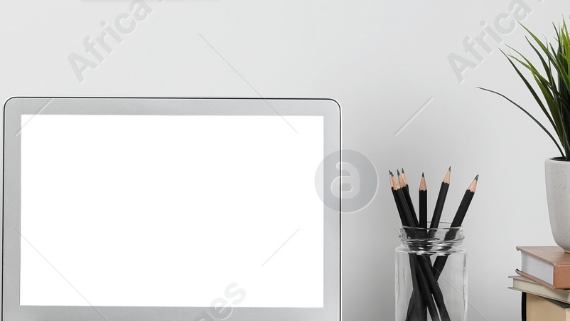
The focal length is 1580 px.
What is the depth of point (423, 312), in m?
1.448
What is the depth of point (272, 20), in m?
1.637
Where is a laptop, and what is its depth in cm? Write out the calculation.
Pixel: (170, 238)
Opposite edges: (3, 231), (337, 248)
Apparent size = √((337 − 3)² + (248 − 231)²) = 334 px
Real size ≈ 31.4 cm
Depth = focal length × real size ÷ apparent size = 1580 × 31.4 ÷ 334 = 148.5 cm
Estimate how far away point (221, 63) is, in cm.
163.3
